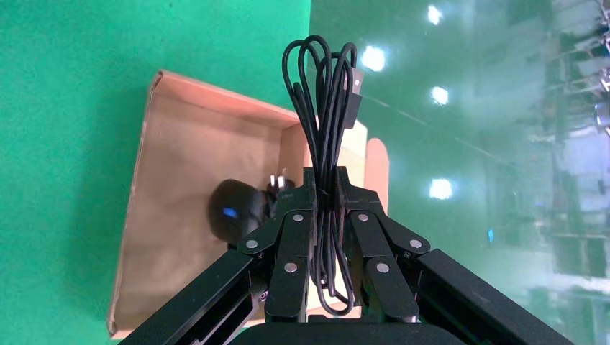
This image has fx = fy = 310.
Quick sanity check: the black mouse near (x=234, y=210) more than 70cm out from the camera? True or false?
False
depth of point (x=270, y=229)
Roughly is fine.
Roughly 0.11m
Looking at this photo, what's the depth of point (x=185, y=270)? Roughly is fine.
Roughly 0.30m
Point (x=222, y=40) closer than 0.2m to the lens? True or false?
False
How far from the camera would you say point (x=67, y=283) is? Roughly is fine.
Roughly 0.25m
